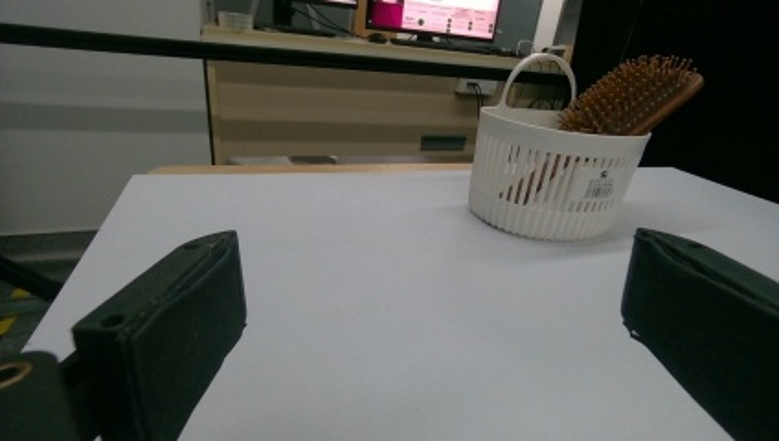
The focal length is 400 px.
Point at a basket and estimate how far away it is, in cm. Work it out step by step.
Pixel: (550, 175)
Edges: (480, 122), (628, 184)
Size in pixels = sqrt((628 - 480)**2 + (184 - 122)**2) = 160 px
Real size ~ 14.4 cm
Depth = focal length * real size / size in pixels = 400 * 14.4 / 160 = 36.0 cm
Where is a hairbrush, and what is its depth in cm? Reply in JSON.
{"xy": [651, 85], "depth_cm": 37.8}
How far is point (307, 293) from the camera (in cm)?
26.1
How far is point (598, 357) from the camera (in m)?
0.231
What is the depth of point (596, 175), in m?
0.336
